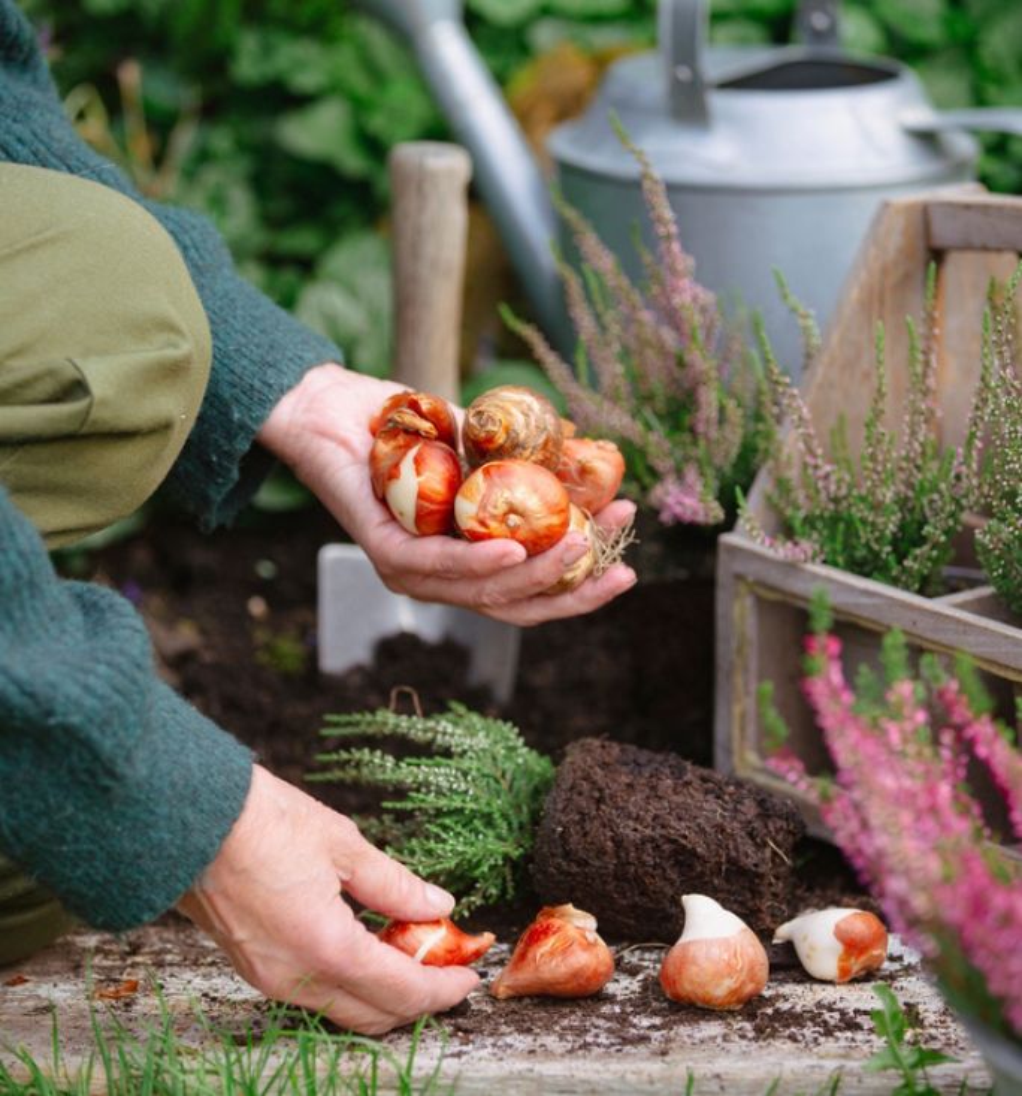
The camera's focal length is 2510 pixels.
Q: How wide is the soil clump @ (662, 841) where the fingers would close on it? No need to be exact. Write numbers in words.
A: ninety-six millimetres
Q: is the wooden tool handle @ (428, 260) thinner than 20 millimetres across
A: nope
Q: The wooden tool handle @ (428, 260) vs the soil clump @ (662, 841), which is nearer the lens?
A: the soil clump
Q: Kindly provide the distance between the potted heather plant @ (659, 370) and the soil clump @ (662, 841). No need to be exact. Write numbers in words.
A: two hundred sixty-six millimetres
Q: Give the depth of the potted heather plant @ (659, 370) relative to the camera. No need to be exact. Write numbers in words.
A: one thousand one hundred twenty millimetres
